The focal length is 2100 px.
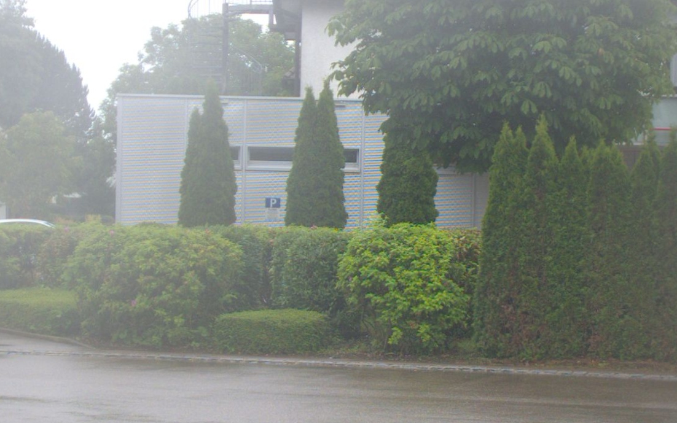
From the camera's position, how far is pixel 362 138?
42767mm

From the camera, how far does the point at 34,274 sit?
34.6 m

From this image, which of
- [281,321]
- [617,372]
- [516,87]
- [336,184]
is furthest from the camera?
[336,184]

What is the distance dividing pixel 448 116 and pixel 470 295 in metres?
4.84

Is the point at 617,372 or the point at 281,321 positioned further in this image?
the point at 281,321

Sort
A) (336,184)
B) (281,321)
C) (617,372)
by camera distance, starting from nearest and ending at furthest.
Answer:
(617,372) < (281,321) < (336,184)

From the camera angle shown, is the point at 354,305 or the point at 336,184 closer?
the point at 354,305

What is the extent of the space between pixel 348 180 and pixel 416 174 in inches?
51.2

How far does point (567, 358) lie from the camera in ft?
88.4

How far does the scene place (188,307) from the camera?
28470 millimetres

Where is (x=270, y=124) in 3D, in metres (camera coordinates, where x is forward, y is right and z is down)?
(42.77, -1.38, -1.74)

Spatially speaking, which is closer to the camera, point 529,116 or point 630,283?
point 630,283

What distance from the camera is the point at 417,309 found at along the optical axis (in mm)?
27258

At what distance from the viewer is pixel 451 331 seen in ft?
90.0

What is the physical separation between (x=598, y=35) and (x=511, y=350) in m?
6.42

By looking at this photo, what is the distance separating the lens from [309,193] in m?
40.0

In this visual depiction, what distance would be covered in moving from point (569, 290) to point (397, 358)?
2440mm

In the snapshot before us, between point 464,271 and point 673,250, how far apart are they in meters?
2.70

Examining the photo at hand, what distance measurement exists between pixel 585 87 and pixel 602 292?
16.1 ft

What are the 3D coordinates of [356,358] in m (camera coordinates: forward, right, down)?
(27.54, 0.24, 1.91)

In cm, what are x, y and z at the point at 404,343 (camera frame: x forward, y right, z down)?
(2786, 87, 173)

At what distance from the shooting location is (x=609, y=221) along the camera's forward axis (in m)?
26.8

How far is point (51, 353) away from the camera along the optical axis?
27.9m
